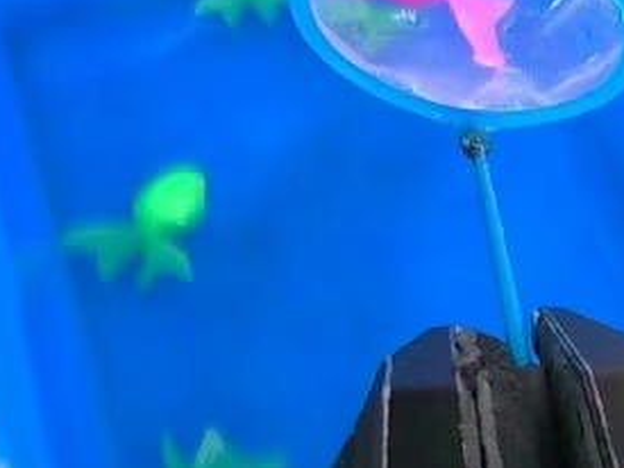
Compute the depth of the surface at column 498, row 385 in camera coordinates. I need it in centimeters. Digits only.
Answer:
7.7
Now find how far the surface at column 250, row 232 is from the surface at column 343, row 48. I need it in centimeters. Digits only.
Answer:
7.8
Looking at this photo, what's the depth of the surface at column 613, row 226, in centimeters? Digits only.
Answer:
24.4
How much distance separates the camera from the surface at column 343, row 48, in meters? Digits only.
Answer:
0.178
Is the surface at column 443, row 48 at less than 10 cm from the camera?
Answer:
nope
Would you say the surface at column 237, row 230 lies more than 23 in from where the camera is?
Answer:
nope
